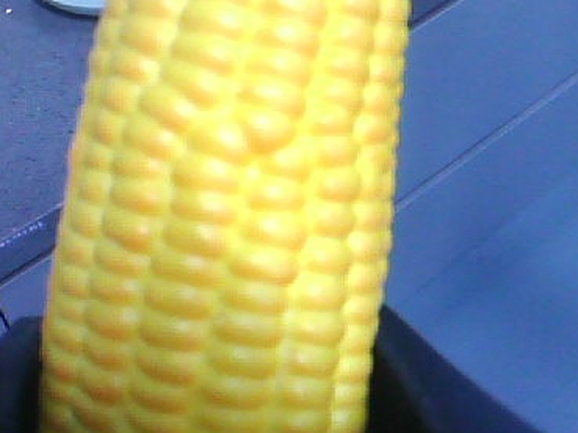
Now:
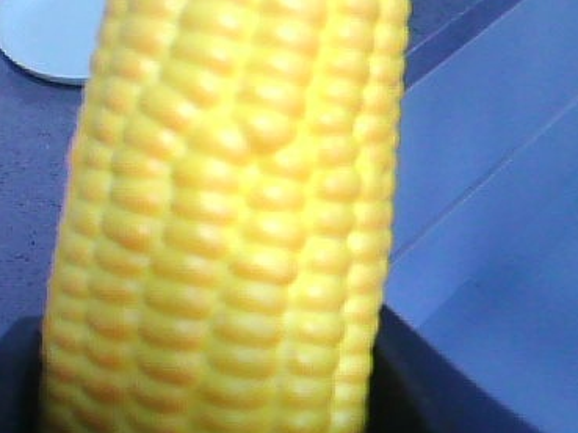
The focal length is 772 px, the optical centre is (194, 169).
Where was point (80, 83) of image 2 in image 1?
[95, 15]
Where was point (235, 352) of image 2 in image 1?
moved
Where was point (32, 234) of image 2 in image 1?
[41, 140]
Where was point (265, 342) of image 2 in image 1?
moved
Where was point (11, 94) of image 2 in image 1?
[32, 23]
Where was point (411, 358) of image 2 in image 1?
on the gripper
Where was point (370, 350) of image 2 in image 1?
on the gripper
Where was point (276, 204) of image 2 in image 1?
moved
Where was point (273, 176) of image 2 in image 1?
moved
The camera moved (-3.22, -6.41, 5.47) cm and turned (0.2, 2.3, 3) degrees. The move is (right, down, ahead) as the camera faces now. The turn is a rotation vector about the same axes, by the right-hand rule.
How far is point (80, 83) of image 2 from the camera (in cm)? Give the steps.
In image 1: (95, 15)
Lens distortion: small
Corrected for the turn = (95, 15) rotated by (-0.2, -2.3, -3) degrees = (55, 23)
Shift in y = 23 − 83 = -60 px
Pixels from centre = 23 − 169 = -146 px
Depth = (focal length × move down − pixels from centre × move ahead) / shift = (772 × (-6.41) − (-146) × 5.47) / (-60) = (-4948.52 − (-798.62)) / (-60) = -4149.9 / (-60) = 69.2 cm
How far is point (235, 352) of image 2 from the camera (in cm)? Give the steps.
In image 1: it moved, so can't triangulate
Depth by eye ≈ 9.1 cm
